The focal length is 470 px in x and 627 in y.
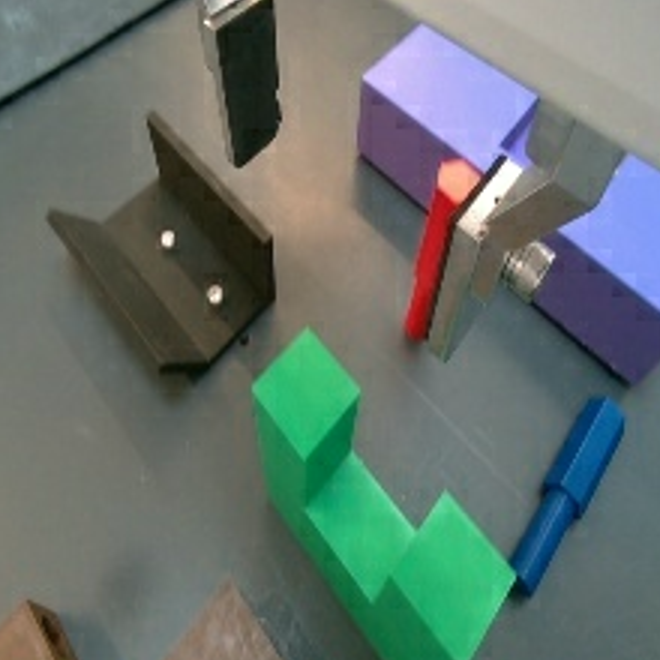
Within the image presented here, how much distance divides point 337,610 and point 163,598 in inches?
3.52

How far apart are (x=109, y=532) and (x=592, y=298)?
29.7 cm

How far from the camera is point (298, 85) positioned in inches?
16.02

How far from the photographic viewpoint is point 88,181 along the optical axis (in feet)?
1.151

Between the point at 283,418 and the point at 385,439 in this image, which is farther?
the point at 385,439

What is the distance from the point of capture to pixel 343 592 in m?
0.227

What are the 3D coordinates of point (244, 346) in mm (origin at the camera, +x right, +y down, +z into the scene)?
(-55, 8, 300)

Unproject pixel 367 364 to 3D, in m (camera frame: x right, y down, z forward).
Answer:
(0.024, 0.016, 0.299)

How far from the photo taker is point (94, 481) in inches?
10.22

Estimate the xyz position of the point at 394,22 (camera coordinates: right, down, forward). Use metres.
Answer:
(0.063, -0.225, 0.452)

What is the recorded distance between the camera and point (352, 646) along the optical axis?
23.4cm

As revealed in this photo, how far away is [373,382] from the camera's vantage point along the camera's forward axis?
0.294 m

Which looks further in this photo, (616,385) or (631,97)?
(616,385)

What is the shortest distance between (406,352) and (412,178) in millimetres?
103

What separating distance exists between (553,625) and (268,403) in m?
0.180

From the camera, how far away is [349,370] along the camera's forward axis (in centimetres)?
29.7

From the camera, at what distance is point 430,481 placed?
27.1cm

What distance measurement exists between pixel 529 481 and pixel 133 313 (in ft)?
0.787

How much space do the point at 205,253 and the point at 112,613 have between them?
0.173 metres

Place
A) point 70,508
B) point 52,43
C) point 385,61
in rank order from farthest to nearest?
point 52,43, point 385,61, point 70,508

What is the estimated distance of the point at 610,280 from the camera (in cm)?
27.2

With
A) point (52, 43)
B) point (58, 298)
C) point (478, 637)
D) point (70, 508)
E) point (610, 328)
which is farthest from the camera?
point (52, 43)

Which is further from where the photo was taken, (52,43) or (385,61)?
(52,43)
